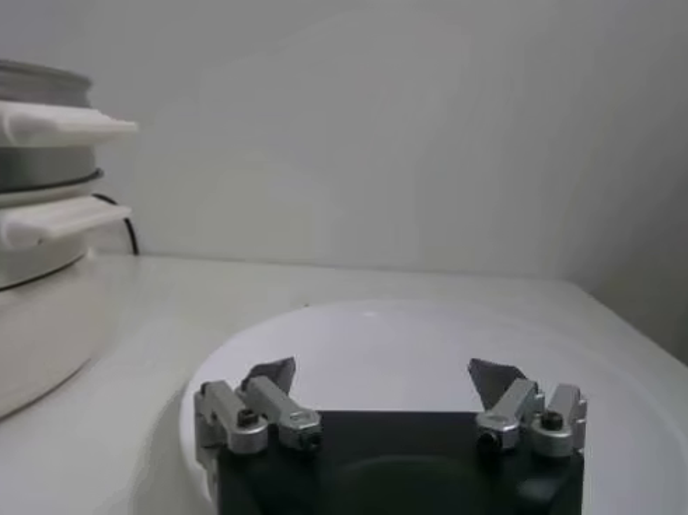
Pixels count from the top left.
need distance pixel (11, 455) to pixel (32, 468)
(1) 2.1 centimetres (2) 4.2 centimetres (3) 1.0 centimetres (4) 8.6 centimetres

1

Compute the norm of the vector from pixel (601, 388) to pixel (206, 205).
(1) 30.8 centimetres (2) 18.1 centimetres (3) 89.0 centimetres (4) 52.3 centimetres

4

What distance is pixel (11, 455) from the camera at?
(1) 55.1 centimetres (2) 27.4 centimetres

2

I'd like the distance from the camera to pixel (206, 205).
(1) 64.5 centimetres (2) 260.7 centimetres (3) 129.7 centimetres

1

